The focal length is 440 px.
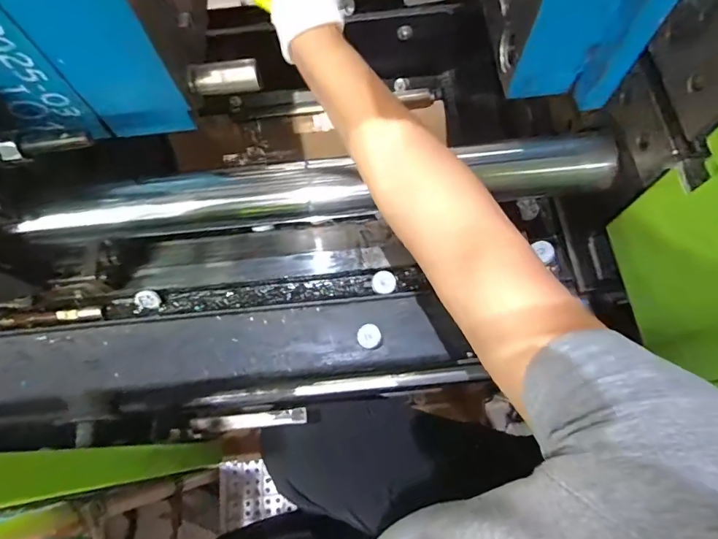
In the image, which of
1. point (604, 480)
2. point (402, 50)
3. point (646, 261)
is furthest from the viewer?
point (402, 50)

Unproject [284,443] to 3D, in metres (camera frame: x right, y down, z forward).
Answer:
(-0.093, 0.216, 0.542)

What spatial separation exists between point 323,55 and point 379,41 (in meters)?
0.812

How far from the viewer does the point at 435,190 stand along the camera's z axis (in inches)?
13.77

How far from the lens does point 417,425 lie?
21.03 inches

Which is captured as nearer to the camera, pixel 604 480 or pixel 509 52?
pixel 604 480

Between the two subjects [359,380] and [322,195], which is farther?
[322,195]

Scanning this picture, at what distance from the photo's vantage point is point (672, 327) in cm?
38.4

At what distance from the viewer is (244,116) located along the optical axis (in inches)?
33.40

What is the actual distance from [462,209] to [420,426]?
0.304 metres

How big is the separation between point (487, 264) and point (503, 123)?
0.525 m

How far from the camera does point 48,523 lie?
0.485m

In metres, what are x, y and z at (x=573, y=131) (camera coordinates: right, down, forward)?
(0.256, -0.165, 0.522)

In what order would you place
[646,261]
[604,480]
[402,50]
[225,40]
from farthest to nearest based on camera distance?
[402,50], [225,40], [646,261], [604,480]

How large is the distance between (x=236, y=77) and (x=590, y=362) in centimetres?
39.6

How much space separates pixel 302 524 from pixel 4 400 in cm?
40.7

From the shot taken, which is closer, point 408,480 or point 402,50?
point 408,480

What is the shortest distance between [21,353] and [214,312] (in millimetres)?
251

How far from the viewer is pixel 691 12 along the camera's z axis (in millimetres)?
331

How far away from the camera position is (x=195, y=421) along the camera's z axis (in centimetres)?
46.9

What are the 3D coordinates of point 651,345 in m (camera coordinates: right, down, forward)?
(0.277, 0.071, 0.413)

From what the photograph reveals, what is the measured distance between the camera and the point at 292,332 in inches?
21.73

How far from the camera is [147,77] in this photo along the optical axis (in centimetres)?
39.7
